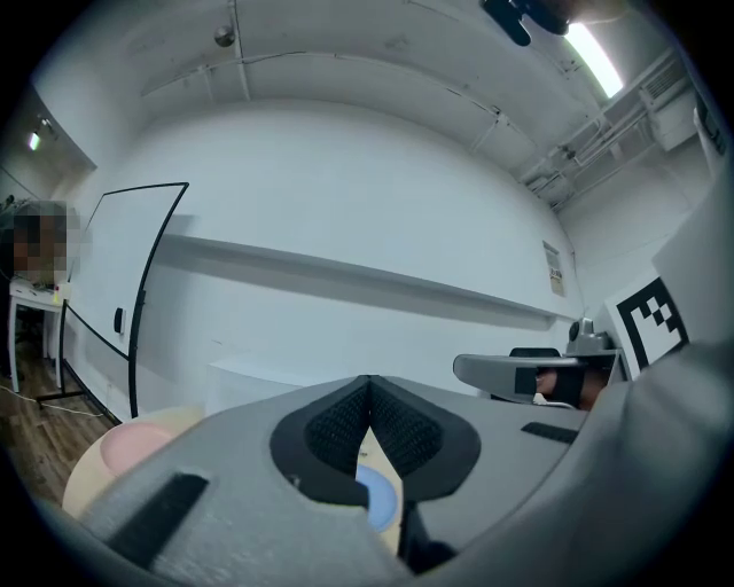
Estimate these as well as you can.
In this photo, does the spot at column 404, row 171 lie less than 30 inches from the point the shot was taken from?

No.

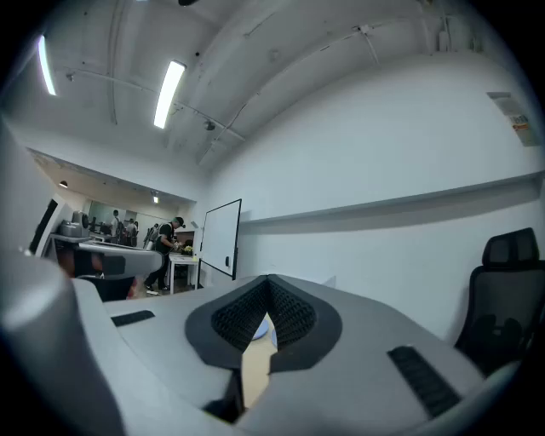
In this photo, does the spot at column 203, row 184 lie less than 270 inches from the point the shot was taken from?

Yes.

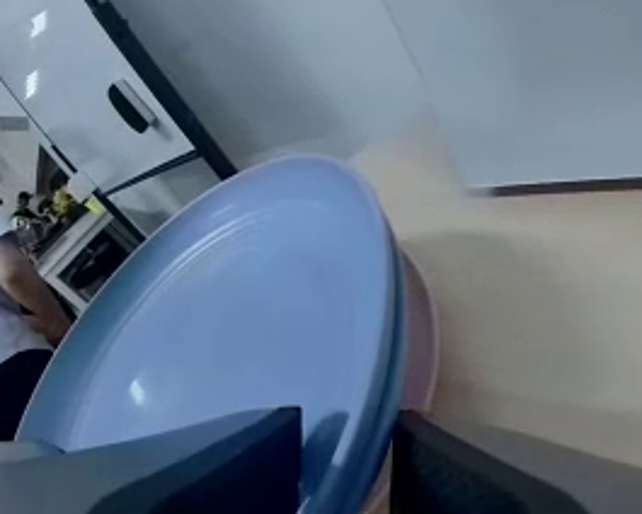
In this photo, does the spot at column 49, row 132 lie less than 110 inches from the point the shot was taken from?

Yes.

